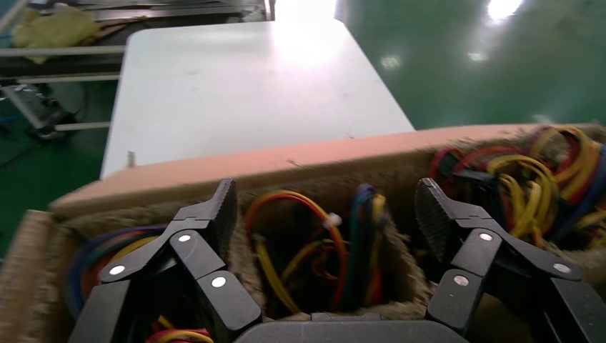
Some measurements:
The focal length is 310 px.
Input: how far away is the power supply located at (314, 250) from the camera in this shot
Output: 20.2 centimeters
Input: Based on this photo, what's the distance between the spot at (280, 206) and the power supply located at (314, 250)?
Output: 3.6 centimeters
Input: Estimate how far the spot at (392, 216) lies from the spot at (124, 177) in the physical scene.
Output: 18.9 centimeters
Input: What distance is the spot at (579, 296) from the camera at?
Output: 8.1 centimeters
